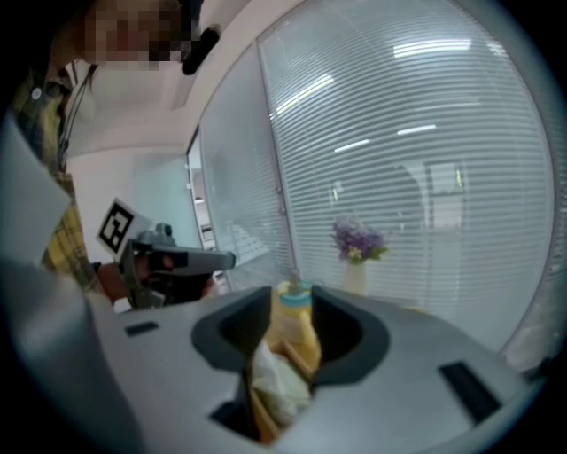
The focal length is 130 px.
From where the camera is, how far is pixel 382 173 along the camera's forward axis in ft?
1.08

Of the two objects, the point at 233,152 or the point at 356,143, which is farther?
the point at 233,152

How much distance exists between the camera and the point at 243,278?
1.10 m

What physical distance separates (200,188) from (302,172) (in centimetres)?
227.0

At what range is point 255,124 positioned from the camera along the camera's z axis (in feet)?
2.03

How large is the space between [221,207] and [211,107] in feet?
3.26

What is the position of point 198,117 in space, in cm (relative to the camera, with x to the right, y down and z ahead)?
(-105.0, -128.7, 118.9)

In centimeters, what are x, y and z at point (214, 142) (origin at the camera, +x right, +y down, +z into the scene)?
(-59.9, -69.8, 96.5)

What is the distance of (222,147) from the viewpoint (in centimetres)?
88.7

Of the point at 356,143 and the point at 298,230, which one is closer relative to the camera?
the point at 356,143

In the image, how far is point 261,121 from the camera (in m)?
0.59

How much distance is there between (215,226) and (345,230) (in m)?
1.26

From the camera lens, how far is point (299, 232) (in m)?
0.59

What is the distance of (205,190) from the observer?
4.141 feet

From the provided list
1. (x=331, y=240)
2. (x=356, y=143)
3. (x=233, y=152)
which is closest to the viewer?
(x=356, y=143)

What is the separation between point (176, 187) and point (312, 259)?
89.64 inches

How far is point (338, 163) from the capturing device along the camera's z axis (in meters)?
0.41

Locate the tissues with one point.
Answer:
(276, 390)
